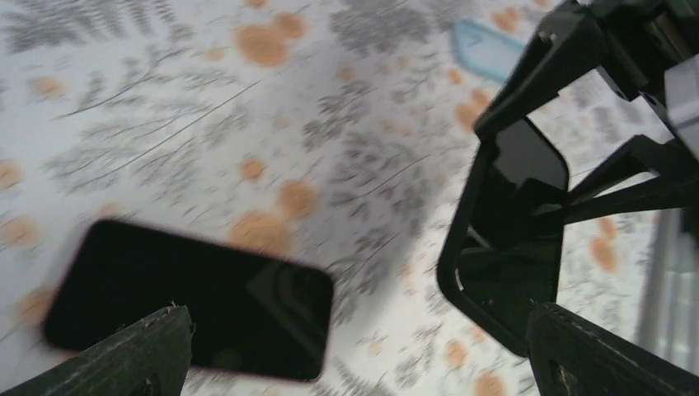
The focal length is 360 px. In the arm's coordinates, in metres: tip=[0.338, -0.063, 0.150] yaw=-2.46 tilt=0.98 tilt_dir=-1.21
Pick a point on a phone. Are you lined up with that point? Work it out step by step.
Phone: at (255, 297)
Spot straight below the gripper: (262, 353)
Error right in the picture ~ -0.007 m
Error up in the picture ~ 0.031 m
Picture right, in the arm's axes = (cos(yaw), sin(yaw)) = (cos(-2.46), sin(-2.46)) = (-0.777, -0.630)
Picture up, in the arm's axes = (-sin(yaw), cos(yaw)) = (0.630, -0.777)
Move = error right * picture right + error up * picture up = -0.007 * (-0.777, -0.630) + 0.031 * (0.630, -0.777) = (0.025, -0.020) m
New position = tip + move = (0.338, -0.063) + (0.025, -0.020) = (0.363, -0.083) m
Distance to move = sqrt(0.025**2 + (-0.020)**2) = 0.032 m
Lined up (within 0.02 m)? 0.032 >= 0.02, so no
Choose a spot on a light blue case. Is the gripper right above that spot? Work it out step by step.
Light blue case: at (489, 51)
Spot straight below the gripper: (262, 353)
Error right in the picture ~ 0.247 m
Error up in the picture ~ 0.353 m
Picture right, in the arm's axes = (cos(yaw), sin(yaw)) = (cos(-2.46), sin(-2.46)) = (-0.777, -0.630)
Picture up, in the arm's axes = (-sin(yaw), cos(yaw)) = (0.630, -0.777)
Move = error right * picture right + error up * picture up = 0.247 * (-0.777, -0.630) + 0.353 * (0.630, -0.777) = (0.030, -0.430) m
New position = tip + move = (0.338, -0.063) + (0.030, -0.430) = (0.368, -0.493) m
Distance to move = sqrt(0.030**2 + (-0.430)**2) = 0.431 m
Lined up (within 0.02 m)? 0.431 >= 0.02, so no
